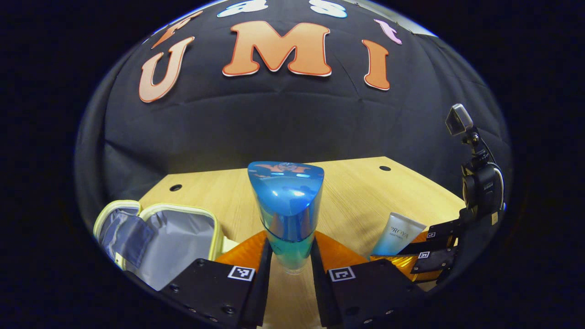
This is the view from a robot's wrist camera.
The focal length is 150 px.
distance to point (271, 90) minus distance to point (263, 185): 36.4 centimeters
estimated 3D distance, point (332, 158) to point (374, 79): 47.4 centimeters
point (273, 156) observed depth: 59.3 centimeters
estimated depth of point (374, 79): 45.6 centimeters
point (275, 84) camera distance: 43.5 centimeters
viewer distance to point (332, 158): 66.0 centimeters
